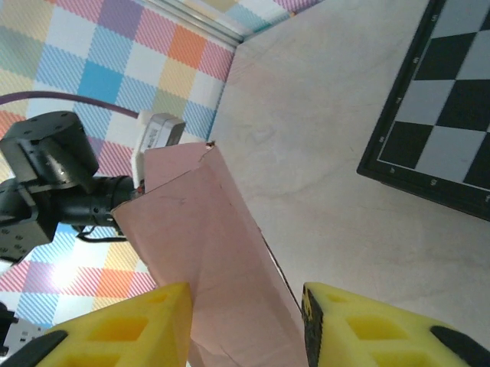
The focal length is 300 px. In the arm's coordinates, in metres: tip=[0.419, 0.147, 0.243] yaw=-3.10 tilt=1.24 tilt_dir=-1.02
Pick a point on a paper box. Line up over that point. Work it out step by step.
Paper box: at (203, 229)
Spot straight below the gripper: (246, 297)
Error right in the picture ≈ 0.004 m
Error up in the picture ≈ 0.018 m
Picture right, in the arm's axes = (cos(yaw), sin(yaw)) = (cos(-3.10), sin(-3.10)) = (-0.999, -0.042)
Picture up, in the arm's axes = (-sin(yaw), cos(yaw)) = (0.042, -0.999)
Move = error right × picture right + error up × picture up = 0.004 × (-0.999, -0.042) + 0.018 × (0.042, -0.999) = (-0.003, -0.018) m
Goal = tip + move = (0.419, 0.147) + (-0.003, -0.018) = (0.416, 0.129) m
Distance to move = √((-0.003)² + (-0.018)²) = 0.018 m
Lined up already (within 0.02 m)? 0.018 < 0.02, so yes
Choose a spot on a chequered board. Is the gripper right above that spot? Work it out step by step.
Chequered board: at (436, 107)
Spot straight below the gripper: (246, 297)
Error right in the picture ≈ 0.018 m
Error up in the picture ≈ 0.165 m
Picture right, in the arm's axes = (cos(yaw), sin(yaw)) = (cos(-3.10), sin(-3.10)) = (-0.999, -0.042)
Picture up, in the arm's axes = (-sin(yaw), cos(yaw)) = (0.042, -0.999)
Move = error right × picture right + error up × picture up = 0.018 × (-0.999, -0.042) + 0.165 × (0.042, -0.999) = (-0.011, -0.166) m
Goal = tip + move = (0.419, 0.147) + (-0.011, -0.166) = (0.408, -0.019) m
Distance to move = √((-0.011)² + (-0.166)²) = 0.166 m
Lined up (within 0.02 m)? 0.166 ≥ 0.02, so no
